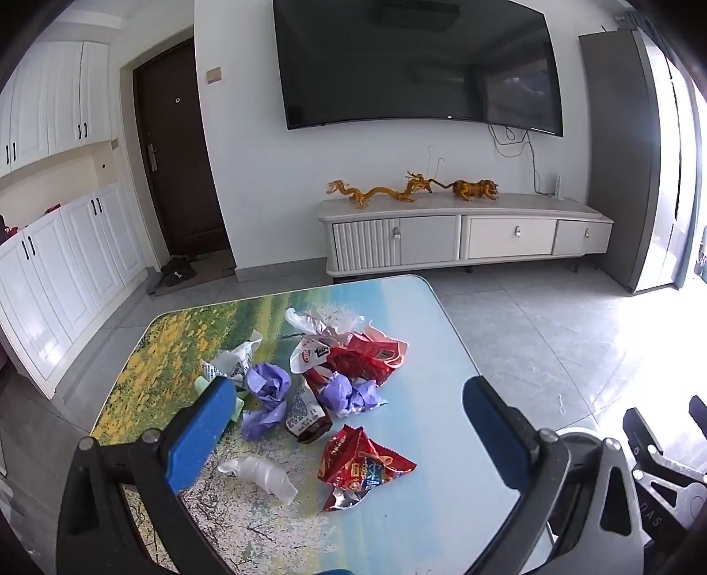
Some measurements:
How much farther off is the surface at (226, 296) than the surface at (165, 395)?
45.8 inches
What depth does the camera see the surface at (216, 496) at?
7.8 inches
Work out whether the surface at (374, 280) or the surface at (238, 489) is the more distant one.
The surface at (374, 280)
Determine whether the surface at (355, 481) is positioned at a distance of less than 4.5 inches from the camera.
No
